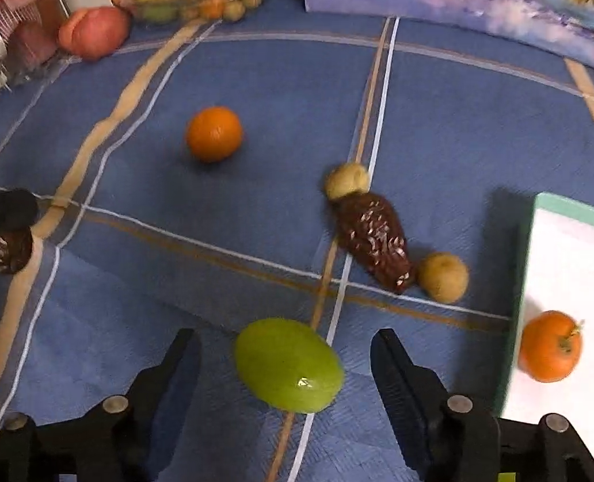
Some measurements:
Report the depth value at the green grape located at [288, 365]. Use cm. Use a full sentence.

Seen from the camera, the green grape located at [288, 365] lies at a depth of 13.9 centimeters.

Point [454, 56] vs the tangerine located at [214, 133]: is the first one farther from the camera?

yes

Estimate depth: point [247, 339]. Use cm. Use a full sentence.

From the viewpoint of this photo, point [247, 339] is 14.8 centimeters away.

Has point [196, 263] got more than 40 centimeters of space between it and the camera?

no

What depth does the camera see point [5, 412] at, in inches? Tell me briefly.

The range from the camera to point [5, 412] is 6.5 inches.

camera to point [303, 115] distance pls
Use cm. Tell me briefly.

Point [303, 115] appears at a camera distance of 24.5 centimeters.

